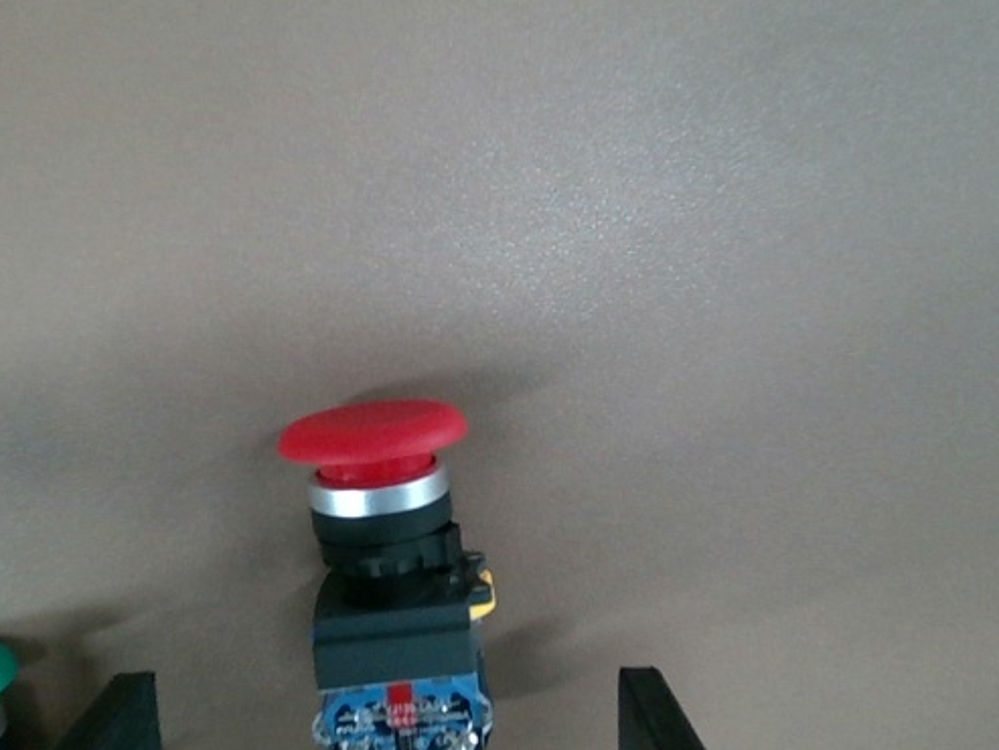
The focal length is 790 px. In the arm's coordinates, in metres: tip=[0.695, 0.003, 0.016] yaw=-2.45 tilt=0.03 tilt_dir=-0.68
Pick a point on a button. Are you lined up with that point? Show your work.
Button: pixel (386, 578)
Going straight down, the gripper lands at: (389, 679)
Gap right in the image ~ 0.000 m
Gap up in the image ~ 0.020 m
Image right, in the arm's axes = (cos(yaw), sin(yaw)) = (cos(-2.45), sin(-2.45)) = (-0.770, -0.638)
Image up, in the arm's axes = (-sin(yaw), cos(yaw)) = (0.638, -0.770)
Move = gap right * image right + gap up * image up = 0.000 * (-0.770, -0.638) + 0.020 * (0.638, -0.770) = (0.013, -0.015) m
Target = tip + move = (0.695, 0.003) + (0.013, -0.015) = (0.708, -0.012) m
Length of the move = sqrt(0.013**2 + (-0.015)**2) = 0.01985 m
Lined up (within 0.02 m)? 0.01985 < 0.02, so yes
